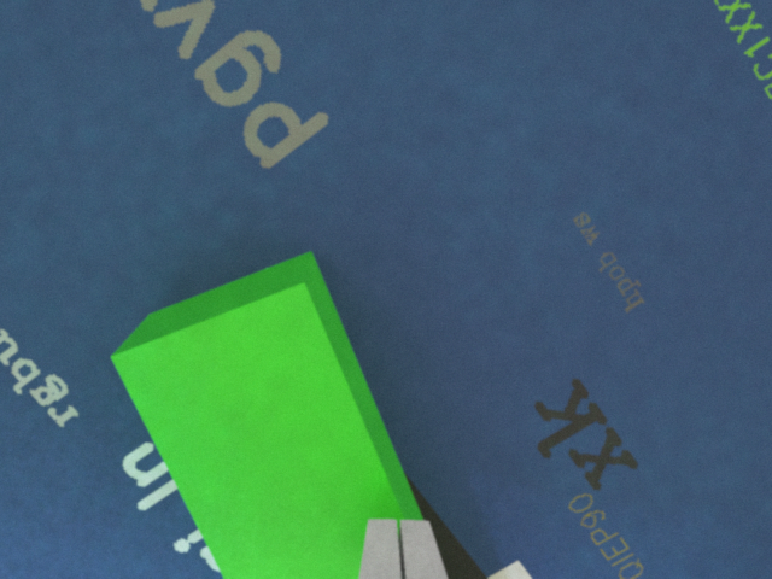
Operator question: is the block on the right of the gripper?
A: No
B: Yes
A
Operator question: is point (180, 304) on the right of the gripper?
A: Yes
B: No
B
Operator question: is point (499, 328) on the right of the gripper?
A: Yes
B: No
A
